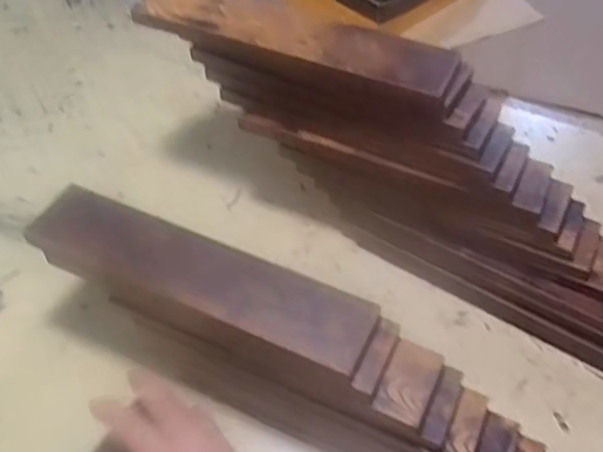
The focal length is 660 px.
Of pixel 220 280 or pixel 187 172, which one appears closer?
pixel 220 280

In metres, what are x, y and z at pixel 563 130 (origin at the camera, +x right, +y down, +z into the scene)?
(0.327, -0.119, 0.813)

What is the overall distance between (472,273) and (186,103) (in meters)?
0.427

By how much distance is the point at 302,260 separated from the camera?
694 mm

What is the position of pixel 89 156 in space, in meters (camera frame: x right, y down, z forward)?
(-0.251, -0.083, 0.786)

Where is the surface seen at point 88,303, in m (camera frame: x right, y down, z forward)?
(-0.208, 0.075, 0.653)

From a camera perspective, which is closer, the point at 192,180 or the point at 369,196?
the point at 369,196

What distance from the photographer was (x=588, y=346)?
0.598m

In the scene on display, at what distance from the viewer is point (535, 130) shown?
825 millimetres

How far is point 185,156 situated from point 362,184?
259 millimetres

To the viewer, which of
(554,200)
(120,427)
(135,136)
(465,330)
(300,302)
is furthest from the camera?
(135,136)

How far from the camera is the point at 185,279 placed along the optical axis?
0.490 meters

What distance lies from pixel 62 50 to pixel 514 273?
671 mm

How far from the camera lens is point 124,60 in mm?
889

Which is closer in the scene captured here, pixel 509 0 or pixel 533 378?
pixel 533 378

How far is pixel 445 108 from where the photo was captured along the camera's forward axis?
0.516 m

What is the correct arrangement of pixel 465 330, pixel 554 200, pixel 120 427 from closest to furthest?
pixel 120 427
pixel 554 200
pixel 465 330

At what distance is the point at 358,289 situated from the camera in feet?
2.206

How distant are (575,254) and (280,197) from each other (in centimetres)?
31.8

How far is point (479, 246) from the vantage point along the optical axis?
0.600 m

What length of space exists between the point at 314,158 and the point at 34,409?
336mm

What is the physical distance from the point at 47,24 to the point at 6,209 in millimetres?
356

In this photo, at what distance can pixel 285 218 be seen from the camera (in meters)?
0.731
